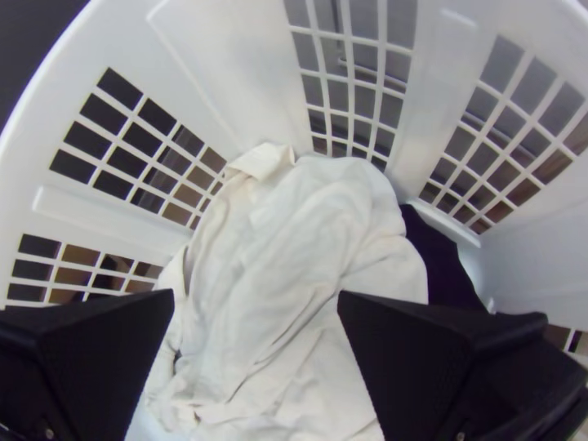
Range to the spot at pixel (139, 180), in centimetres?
The depth is 19.9 centimetres.
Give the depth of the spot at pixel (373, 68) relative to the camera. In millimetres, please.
The camera is 158 millimetres from the spot at pixel (373, 68).
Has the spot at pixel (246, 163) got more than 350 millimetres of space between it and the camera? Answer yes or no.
No
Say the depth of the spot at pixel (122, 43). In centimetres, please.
Maybe 13.5 centimetres.
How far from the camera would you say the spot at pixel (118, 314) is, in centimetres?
I'd say 6.2 centimetres.
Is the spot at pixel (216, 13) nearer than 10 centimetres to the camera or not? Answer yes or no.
No
